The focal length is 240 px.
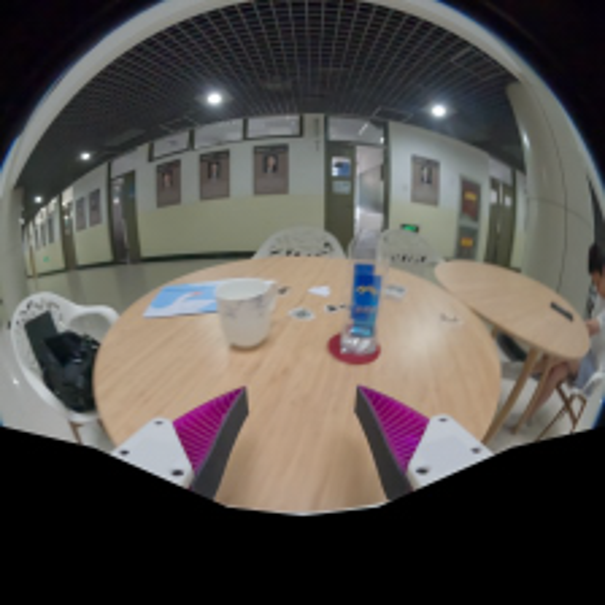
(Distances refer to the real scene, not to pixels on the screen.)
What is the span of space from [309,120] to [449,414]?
4275 mm

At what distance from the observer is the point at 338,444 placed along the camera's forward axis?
0.859 feet

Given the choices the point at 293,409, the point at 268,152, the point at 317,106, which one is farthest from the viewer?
the point at 268,152

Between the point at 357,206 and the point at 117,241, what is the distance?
5035 millimetres

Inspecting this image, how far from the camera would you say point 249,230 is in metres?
3.93

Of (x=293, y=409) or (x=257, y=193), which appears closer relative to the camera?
(x=293, y=409)

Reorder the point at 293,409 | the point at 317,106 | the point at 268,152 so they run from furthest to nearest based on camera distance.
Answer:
1. the point at 268,152
2. the point at 317,106
3. the point at 293,409

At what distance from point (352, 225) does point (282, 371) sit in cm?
389.8

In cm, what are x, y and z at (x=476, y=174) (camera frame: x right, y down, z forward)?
(355.2, -260.1, 324.0)

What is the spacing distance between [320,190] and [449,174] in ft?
8.50

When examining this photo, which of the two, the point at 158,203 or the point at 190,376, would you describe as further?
the point at 158,203

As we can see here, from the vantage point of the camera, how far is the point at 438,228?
3.83 m

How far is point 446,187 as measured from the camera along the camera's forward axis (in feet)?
11.38

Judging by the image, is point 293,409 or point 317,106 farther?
point 317,106

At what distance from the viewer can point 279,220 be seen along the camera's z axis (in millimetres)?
3858

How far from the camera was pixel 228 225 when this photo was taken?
3.87 meters

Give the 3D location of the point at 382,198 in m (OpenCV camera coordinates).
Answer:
(1.387, -1.802, 3.699)

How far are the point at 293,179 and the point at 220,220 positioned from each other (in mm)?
1446

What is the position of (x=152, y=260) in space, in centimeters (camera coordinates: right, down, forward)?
(-306.7, -83.6, 407.3)

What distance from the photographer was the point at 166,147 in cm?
312.3

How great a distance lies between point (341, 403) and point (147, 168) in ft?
16.64

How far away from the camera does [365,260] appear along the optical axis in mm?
375

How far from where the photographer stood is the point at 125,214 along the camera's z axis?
3.62 meters
